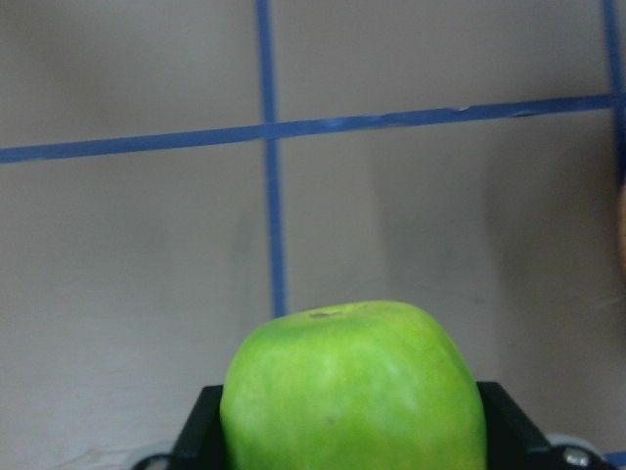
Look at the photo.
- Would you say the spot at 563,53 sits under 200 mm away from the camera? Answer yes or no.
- No
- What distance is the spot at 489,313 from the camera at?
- 301 mm
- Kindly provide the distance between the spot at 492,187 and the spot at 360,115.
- 100 mm
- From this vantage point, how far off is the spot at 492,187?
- 303 mm
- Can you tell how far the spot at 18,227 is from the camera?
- 297 mm
